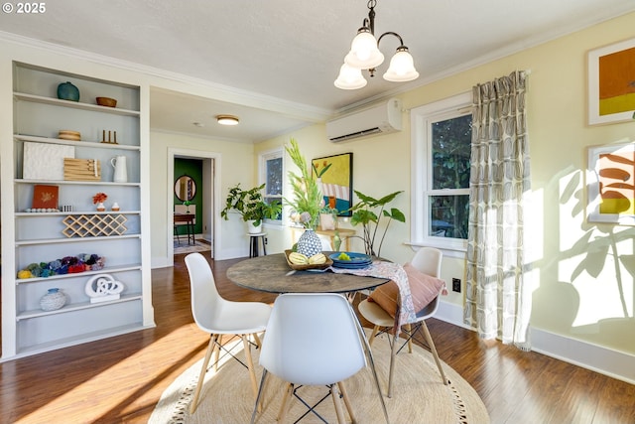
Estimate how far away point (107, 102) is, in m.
2.666
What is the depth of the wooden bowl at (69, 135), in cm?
254.9
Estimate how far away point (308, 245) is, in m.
1.953
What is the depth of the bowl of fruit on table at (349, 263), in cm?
184.8
